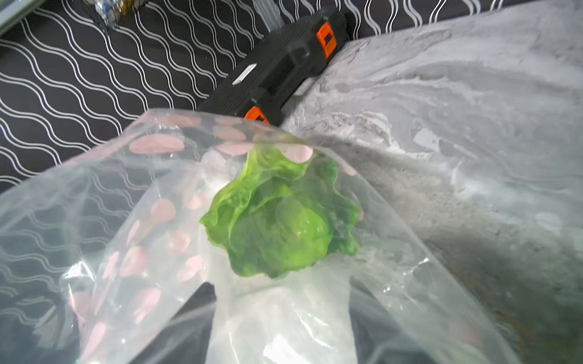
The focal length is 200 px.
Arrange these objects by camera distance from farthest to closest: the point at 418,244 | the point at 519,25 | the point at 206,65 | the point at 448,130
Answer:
the point at 206,65
the point at 519,25
the point at 448,130
the point at 418,244

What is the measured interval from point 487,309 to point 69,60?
69.4 cm

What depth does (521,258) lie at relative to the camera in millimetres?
138

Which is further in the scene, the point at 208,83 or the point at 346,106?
the point at 208,83

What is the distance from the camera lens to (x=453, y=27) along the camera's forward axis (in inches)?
11.82

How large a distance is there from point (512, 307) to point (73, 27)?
71.4cm

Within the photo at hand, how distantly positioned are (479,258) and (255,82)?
39.8 centimetres

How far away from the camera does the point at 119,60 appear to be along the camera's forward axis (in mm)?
450

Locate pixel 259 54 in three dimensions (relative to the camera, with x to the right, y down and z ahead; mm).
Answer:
(-60, -292, 516)

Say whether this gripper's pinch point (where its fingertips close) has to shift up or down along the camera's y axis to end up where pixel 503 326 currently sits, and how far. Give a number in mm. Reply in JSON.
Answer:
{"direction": "down", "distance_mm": 35}

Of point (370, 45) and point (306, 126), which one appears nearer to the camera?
point (306, 126)

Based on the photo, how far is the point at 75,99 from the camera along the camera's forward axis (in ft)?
1.401

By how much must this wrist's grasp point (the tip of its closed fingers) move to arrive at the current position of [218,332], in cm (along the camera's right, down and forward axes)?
(-5.5, 7.1, 7.7)

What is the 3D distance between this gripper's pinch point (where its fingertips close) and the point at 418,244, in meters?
0.135

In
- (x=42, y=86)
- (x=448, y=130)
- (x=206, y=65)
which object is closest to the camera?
(x=448, y=130)

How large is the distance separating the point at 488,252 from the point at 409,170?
3.53 inches

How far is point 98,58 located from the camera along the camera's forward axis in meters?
0.432

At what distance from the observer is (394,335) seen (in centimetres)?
6.4

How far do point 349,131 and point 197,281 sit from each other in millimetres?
261

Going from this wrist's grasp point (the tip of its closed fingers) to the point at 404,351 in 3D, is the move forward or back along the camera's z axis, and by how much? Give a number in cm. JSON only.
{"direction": "back", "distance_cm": 3.6}

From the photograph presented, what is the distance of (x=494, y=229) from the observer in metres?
0.153

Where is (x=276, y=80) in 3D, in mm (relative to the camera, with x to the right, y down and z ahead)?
(-12, -185, 413)

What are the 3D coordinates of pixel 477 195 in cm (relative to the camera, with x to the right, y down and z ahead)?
(16.3, 1.3, 17.0)

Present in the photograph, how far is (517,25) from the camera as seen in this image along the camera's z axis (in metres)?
0.244

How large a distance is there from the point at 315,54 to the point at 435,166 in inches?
12.48

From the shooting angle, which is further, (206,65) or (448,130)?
(206,65)

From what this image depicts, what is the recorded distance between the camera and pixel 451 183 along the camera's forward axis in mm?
186
